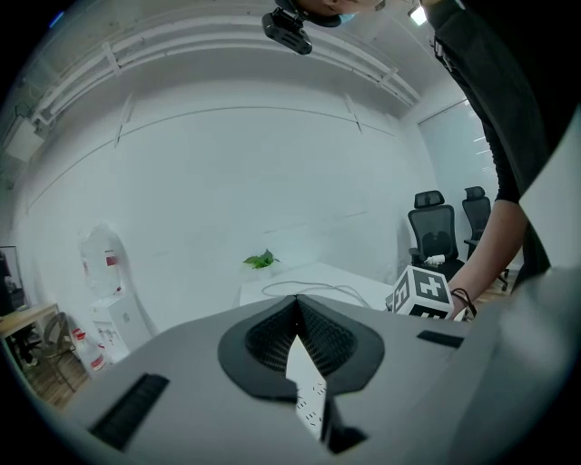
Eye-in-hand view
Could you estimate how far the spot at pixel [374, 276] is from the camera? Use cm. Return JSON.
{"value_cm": 128.9}
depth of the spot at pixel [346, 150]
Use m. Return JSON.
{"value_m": 1.213}
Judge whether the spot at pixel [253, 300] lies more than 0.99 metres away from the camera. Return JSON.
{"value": false}
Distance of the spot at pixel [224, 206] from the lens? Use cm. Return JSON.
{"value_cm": 86.8}
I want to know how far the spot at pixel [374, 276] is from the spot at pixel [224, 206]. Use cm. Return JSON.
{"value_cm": 154.0}
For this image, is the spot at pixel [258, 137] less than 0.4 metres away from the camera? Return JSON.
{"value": false}
